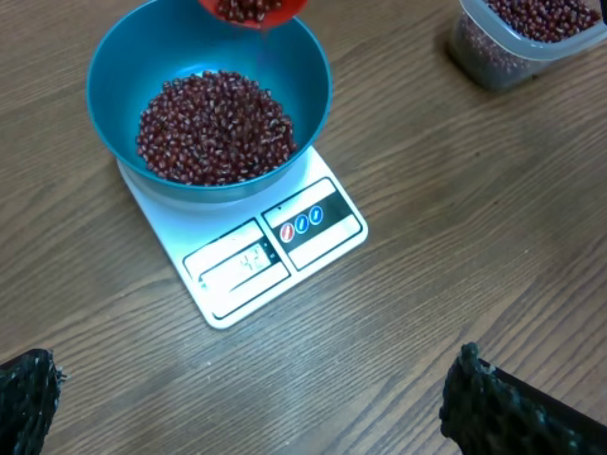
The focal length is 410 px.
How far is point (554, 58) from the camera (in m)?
0.353
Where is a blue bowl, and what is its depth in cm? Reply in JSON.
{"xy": [168, 43], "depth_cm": 33.2}
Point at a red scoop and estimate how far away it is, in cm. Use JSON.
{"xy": [277, 18], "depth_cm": 23.2}
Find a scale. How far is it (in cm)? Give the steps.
Location: (247, 245)
Opposite edges: (166, 250), (321, 160)
Apparent span = √((321 − 166)² + (250 − 160)²) = 179 px
Real span ≈ 15.1 cm
Depth = focal length × real span / apparent span = 410 × 15.1 / 179 = 34.6 cm
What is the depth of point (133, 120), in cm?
32.8
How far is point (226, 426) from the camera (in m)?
0.299
